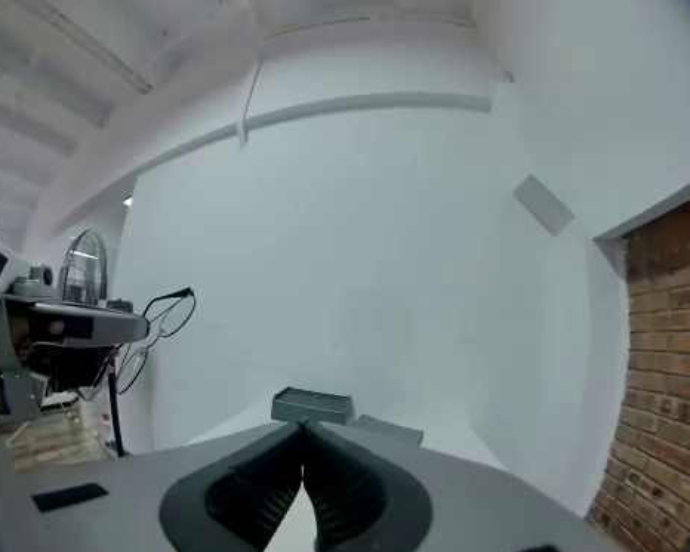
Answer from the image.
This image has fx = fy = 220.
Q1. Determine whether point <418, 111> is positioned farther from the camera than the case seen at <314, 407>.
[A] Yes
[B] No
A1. A

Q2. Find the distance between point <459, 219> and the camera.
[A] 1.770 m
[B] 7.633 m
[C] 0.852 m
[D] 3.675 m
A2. C

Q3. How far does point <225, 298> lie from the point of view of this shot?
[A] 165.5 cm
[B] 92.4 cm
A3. B

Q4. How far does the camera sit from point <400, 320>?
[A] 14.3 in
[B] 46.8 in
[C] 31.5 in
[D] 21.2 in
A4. C

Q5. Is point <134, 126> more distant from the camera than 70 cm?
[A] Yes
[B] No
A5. A

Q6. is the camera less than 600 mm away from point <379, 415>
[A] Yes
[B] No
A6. B

